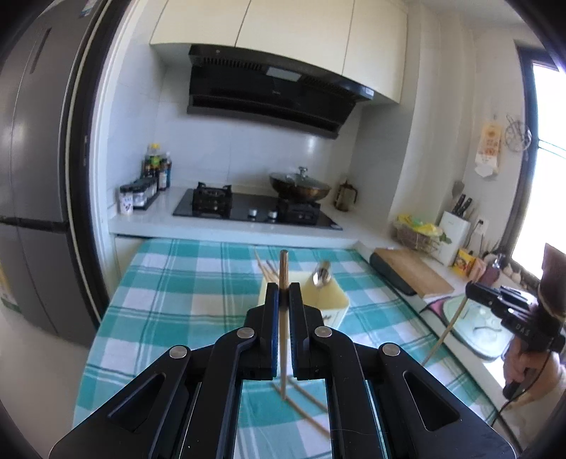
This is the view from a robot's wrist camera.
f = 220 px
1. Report the point-to-point distance between the spot at (x=403, y=309) and the wooden chopstick @ (x=283, y=268).
0.633 metres.
2. Report the point-to-point distance between the spot at (x=394, y=232) and the spot at (x=443, y=166).
0.456 metres.
3. Report the point-to-point distance between the spot at (x=175, y=278) and the spot at (x=428, y=335).
0.737 metres.
4. Report the point-to-point distance between the spot at (x=211, y=360) and the spot at (x=256, y=240).
0.741 metres.
